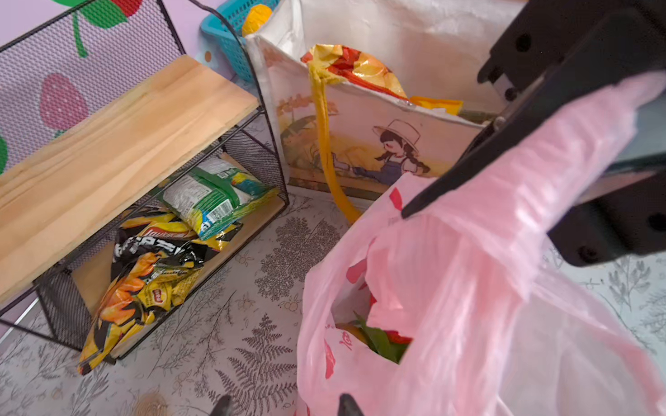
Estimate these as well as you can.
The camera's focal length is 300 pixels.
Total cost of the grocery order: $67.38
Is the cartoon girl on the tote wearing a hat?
Yes, she is.
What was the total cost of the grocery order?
The grocery order cost $67.38 in total.
How far from the camera would you say the red-orange snack packet at (355, 69) is?
around 34.6 centimetres
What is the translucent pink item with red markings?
A plastic bag
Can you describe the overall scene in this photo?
A black gripper holds a pink plastic bag above a surface covered in a grey-and-white botanical print. To the left is a black mesh rack with wooden shelves and snack packets on the lower level, and behind the pink bag stands a pale tote with a cartoon picture. The wall behind the rack is decorated with fruit shapes.
